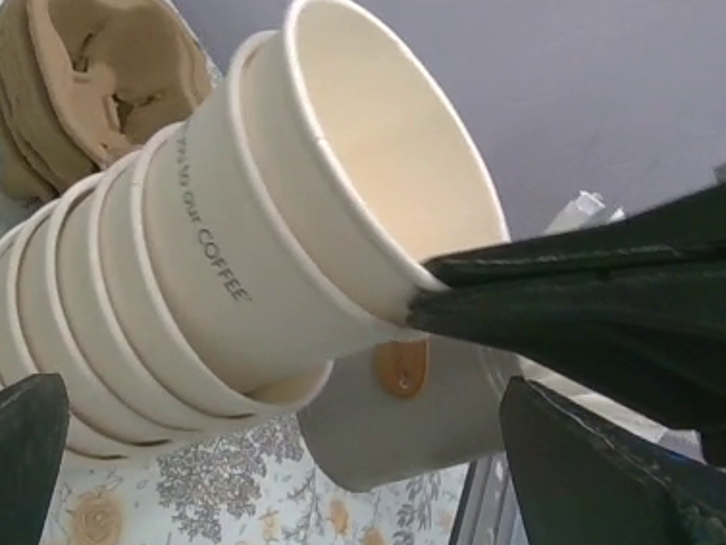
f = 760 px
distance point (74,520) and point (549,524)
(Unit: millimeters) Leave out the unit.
275
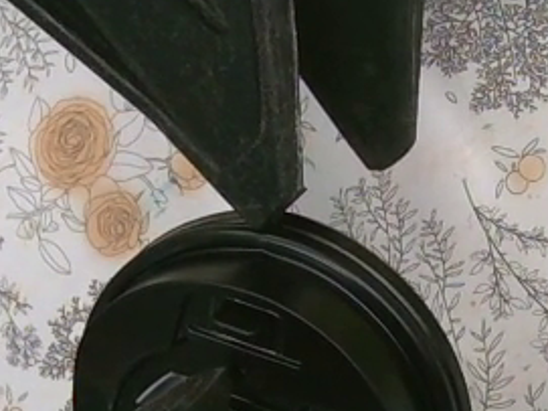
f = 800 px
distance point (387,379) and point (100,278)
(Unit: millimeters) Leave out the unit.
220
